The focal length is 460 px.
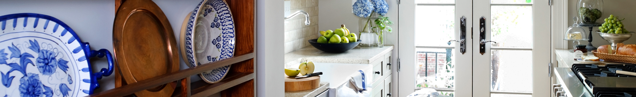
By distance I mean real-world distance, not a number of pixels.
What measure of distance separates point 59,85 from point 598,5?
3.11 metres

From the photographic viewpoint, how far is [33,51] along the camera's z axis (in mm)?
732

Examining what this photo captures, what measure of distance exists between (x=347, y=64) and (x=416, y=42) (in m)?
1.05

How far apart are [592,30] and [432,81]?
1.16 meters

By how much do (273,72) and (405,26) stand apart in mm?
2362

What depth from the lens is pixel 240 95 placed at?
1208 millimetres

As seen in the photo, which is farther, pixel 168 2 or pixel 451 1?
pixel 451 1

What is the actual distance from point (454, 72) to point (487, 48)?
0.31 m

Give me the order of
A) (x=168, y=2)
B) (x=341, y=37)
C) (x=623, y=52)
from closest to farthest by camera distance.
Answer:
1. (x=168, y=2)
2. (x=623, y=52)
3. (x=341, y=37)

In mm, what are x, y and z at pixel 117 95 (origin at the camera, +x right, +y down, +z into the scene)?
(-331, 77, 753)

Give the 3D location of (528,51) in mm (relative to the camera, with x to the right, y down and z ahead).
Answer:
(1560, 21, 3381)

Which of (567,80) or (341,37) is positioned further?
(341,37)

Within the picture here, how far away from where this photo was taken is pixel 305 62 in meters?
2.02

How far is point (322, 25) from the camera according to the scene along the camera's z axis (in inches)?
145

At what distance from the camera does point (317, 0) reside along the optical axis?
11.9ft

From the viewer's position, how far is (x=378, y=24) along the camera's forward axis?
131 inches

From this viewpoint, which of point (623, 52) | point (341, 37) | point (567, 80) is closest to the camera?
point (567, 80)

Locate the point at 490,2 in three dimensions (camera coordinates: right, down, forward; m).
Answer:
(1.26, -0.33, 3.33)

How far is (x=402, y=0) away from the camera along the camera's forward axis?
3463 millimetres

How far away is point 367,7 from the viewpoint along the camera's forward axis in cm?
330

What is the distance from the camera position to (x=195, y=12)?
3.45ft

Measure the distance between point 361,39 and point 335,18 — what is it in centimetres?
32

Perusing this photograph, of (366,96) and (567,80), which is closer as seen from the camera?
(567,80)
